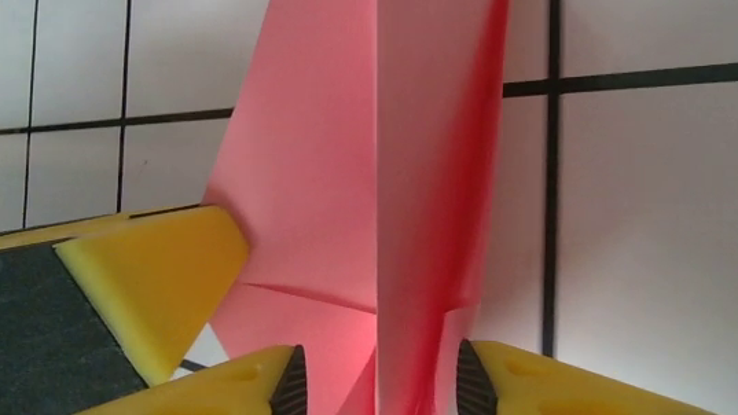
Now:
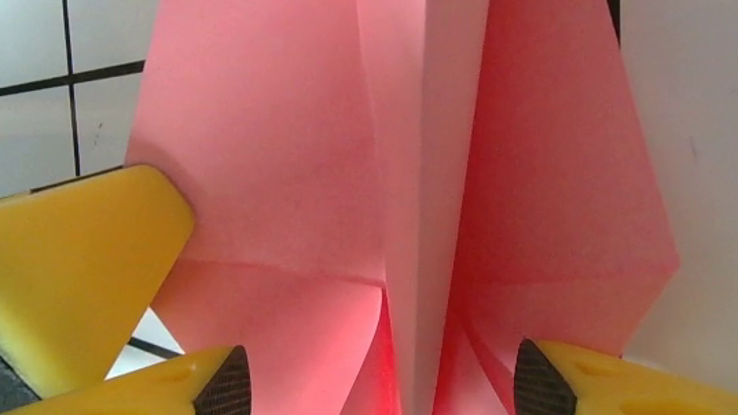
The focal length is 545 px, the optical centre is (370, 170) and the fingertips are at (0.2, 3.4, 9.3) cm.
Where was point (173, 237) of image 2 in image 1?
[234, 262]
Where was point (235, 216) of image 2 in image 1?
[277, 250]
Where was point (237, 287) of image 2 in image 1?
[273, 307]
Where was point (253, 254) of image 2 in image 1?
[287, 281]
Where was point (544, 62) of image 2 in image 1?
[501, 141]
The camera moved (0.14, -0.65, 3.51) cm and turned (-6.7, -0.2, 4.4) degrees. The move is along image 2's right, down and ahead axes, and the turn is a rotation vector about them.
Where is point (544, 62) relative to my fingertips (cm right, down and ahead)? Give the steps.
Match in image 1: (501, 141)
Lens distortion: small
Without the rotation = (501, 141) rotated by (6.7, 0.2, -4.4) degrees = (500, 66)
Shift in x = 500 - 544 = -44 px
Pixels from centre = 500 - 370 = 130 px
Depth = (focal length * move right - pixels from centre * move ahead) / shift = (545 * 0.14 - 130 * 3.51) / (-44) = (76.3 - 456.3) / (-44) = -380 / (-44) = 8.6 cm
Right of the camera = (x - centre x) * depth / focal length = (544 - 370) * 8.6 / 545 = 2.7 cm
Down from the camera = (y - centre y) * depth / focal length = (62 - 170) * 8.6 / 545 = -1.7 cm
Offset = (right, down, depth) - fingertips = (2.7, -1.7, 8.6) - (0.2, 3.4, 9.3) = (2.5, -5.1, -0.7) cm
Is that point where the fingertips would close? no
